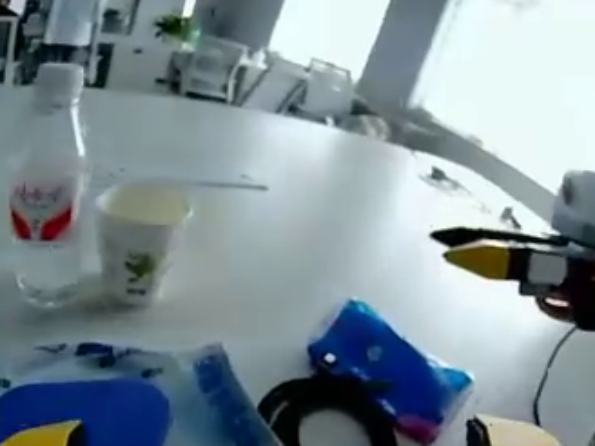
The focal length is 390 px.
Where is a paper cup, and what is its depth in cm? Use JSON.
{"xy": [142, 265], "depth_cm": 27.3}
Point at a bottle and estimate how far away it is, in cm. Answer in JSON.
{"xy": [49, 180], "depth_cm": 20.6}
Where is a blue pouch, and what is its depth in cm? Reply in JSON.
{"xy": [419, 392], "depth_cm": 28.0}
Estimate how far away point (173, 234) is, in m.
0.27
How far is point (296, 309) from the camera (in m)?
0.36
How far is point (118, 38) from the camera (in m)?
2.63
